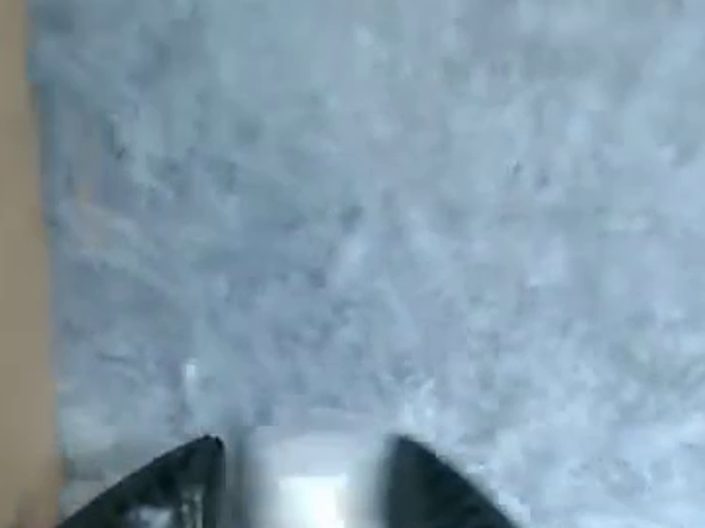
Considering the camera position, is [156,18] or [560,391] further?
[560,391]

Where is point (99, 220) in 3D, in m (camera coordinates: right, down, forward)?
(-0.033, -0.006, 0.114)

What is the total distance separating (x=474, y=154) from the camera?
0.112 m

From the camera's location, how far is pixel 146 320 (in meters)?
0.119

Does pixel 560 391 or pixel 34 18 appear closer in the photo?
pixel 34 18

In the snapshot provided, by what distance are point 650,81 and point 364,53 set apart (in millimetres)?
34

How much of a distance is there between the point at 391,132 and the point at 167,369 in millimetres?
45

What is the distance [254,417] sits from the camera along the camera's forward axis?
0.125 meters

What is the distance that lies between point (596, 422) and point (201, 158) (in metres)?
0.066

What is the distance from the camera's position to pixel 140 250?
0.379ft

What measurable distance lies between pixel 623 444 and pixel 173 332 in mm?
66

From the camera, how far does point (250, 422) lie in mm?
125

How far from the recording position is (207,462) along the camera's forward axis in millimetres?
115

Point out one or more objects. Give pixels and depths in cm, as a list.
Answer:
- grey desk [535,124]: 11.1 cm

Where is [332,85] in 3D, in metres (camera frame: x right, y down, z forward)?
(-0.002, -0.022, 0.108)

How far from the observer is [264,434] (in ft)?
0.411

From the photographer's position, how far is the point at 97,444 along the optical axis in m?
0.126
